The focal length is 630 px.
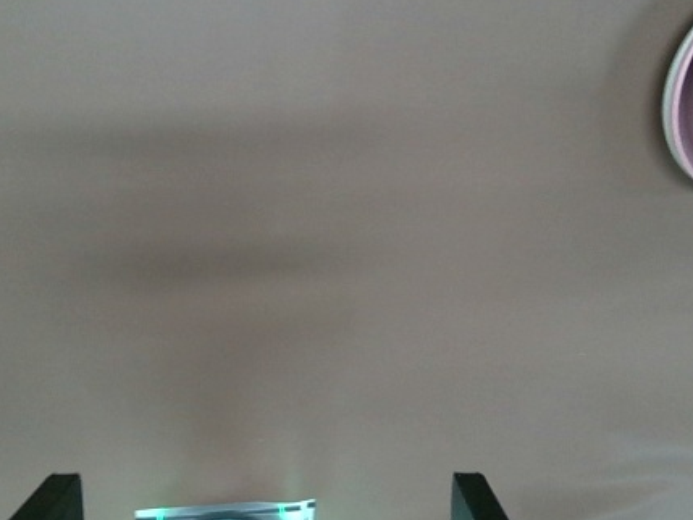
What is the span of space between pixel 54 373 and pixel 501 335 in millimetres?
441

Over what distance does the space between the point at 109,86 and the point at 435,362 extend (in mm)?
407

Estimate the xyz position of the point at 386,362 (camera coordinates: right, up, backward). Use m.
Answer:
(0.040, -0.104, -0.640)

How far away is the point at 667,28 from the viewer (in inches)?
21.76

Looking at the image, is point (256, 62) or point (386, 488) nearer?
point (256, 62)

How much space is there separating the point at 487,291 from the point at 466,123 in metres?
0.172

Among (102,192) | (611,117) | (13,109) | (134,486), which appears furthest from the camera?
(134,486)

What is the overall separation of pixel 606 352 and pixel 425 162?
31.0cm

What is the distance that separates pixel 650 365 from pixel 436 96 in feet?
1.323

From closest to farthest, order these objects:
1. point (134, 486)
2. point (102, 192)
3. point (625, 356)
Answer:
point (102, 192) → point (134, 486) → point (625, 356)

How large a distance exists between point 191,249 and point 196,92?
0.448 ft

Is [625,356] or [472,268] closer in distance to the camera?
[472,268]

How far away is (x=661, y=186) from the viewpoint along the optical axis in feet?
2.029

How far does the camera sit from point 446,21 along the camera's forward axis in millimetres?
511

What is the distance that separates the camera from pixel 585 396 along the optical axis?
0.711m

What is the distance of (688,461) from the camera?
31.04 inches

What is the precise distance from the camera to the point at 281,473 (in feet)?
2.217

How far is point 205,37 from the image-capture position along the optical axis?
479 mm

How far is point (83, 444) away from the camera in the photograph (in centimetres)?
61.2

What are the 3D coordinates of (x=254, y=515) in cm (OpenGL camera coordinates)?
(-10.3, -28.5, -69.4)

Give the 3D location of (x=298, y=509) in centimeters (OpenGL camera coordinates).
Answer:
(-5.5, -28.0, -70.2)

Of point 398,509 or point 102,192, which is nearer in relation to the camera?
point 102,192

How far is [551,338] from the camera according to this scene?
26.29 inches
